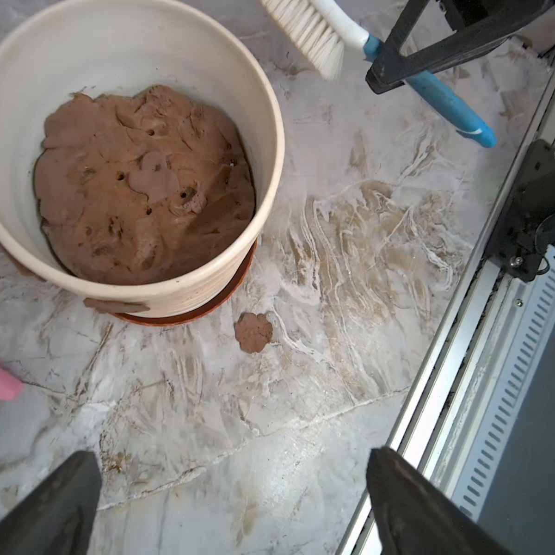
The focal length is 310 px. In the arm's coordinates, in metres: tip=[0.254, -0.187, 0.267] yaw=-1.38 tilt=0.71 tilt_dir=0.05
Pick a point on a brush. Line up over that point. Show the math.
Brush: pixel (316, 26)
Going straight down, the gripper lands at: (208, 393)
Offset right in the picture ≈ 0.060 m
Offset up in the picture ≈ 0.228 m
Picture right, in the arm's axes = (cos(yaw), sin(yaw)) = (cos(-1.38), sin(-1.38)) = (0.190, -0.982)
Picture up, in the arm's axes = (-sin(yaw), cos(yaw)) = (0.982, 0.190)
Move = offset right × picture right + offset up × picture up = 0.060 × (0.190, -0.982) + 0.228 × (0.982, 0.190) = (0.235, -0.016) m
Target = tip + move = (0.254, -0.187) + (0.235, -0.016) = (0.489, -0.203) m
Length of the move = √(0.235² + (-0.016)²) = 0.236 m
Lined up to begin with (within 0.02 m)? 0.236 ≥ 0.02, so no
